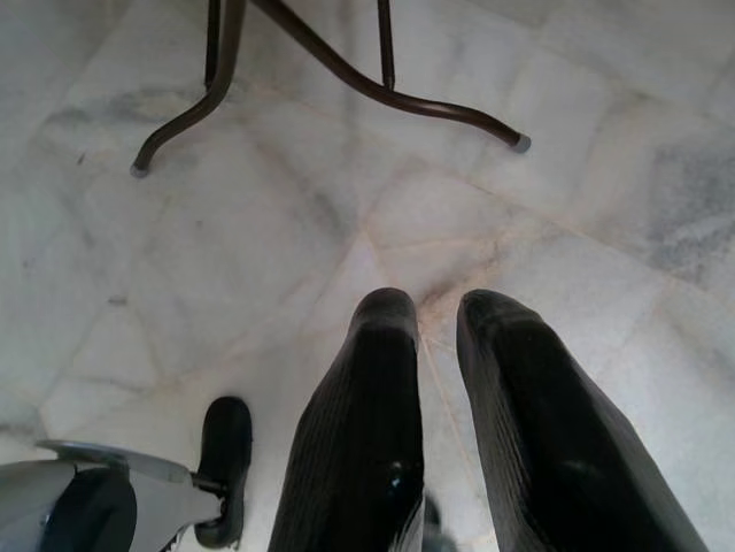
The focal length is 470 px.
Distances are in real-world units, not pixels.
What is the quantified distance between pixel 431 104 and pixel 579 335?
386 millimetres

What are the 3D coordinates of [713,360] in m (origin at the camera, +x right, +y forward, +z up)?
(0.478, 0.633, -0.125)

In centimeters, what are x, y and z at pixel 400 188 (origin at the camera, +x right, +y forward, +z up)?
(5.5, 74.4, 13.1)

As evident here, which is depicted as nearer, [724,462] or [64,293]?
[724,462]

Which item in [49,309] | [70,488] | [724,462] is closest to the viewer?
[70,488]

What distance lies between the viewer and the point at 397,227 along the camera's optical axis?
2.398ft

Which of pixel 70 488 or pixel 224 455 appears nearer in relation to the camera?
pixel 70 488

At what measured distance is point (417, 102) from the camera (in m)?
0.624

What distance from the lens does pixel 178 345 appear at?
2.406 ft

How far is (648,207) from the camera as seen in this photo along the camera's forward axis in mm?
687

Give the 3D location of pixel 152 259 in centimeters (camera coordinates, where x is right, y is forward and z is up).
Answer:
(-35.4, 76.9, 1.7)

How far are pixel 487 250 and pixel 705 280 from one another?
30.6 cm

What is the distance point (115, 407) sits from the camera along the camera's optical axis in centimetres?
72.8

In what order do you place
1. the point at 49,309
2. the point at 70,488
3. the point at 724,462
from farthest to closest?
1. the point at 49,309
2. the point at 724,462
3. the point at 70,488

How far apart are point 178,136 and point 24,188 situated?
30.7 cm

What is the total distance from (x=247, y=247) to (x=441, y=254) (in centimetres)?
31.1

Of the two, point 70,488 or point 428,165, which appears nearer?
point 70,488

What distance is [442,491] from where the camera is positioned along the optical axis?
0.642 m

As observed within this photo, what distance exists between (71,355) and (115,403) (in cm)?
11.3

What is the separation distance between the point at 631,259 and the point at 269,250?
548mm

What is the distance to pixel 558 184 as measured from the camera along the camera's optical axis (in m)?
0.712

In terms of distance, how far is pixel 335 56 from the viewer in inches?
21.57

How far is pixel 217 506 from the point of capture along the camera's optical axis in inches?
23.12
